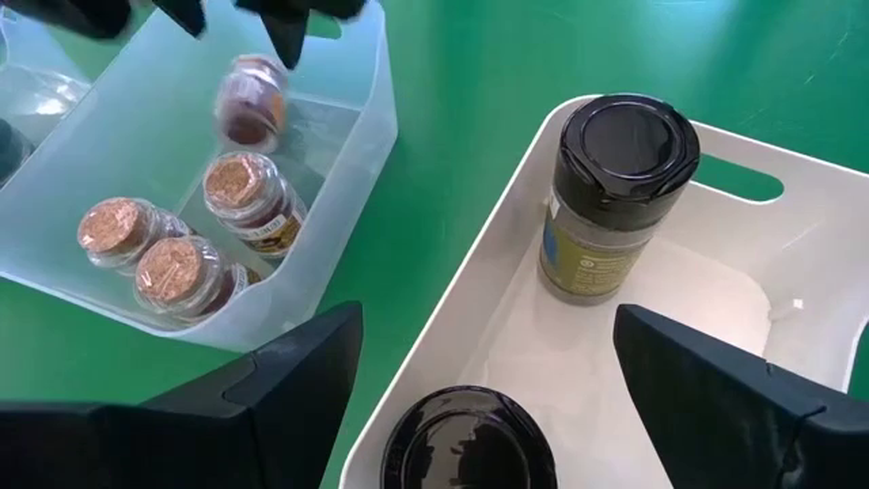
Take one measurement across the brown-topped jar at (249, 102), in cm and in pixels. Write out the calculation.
Actual size ~ 4.2 cm
Edges: (215, 102), (285, 104)
Size in pixels = sqrt((285 - 215)**2 + (104 - 102)**2) = 70 px
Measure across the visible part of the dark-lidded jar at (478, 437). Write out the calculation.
Actual size ~ 4.0 cm
Edges: (389, 437), (545, 437)
Size in pixels = 545 - 389 = 156 px
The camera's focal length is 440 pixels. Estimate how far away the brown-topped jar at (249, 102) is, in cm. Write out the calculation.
Depth = focal length * actual size / size in pixels = 440 * 4.2 / 70 = 26.4 cm
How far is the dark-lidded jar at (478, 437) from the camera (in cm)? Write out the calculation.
Depth = focal length * actual size / size in pixels = 440 * 4.0 / 156 = 11.3 cm
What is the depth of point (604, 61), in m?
0.30
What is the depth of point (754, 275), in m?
0.22
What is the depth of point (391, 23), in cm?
34.2
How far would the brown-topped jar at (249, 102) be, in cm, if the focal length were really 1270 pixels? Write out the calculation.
Depth = focal length * actual size / size in pixels = 1270 * 4.2 / 70 = 76.2 cm
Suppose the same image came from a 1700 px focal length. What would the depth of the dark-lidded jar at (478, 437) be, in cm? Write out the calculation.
Depth = focal length * actual size / size in pixels = 1700 * 4.0 / 156 = 43.6 cm
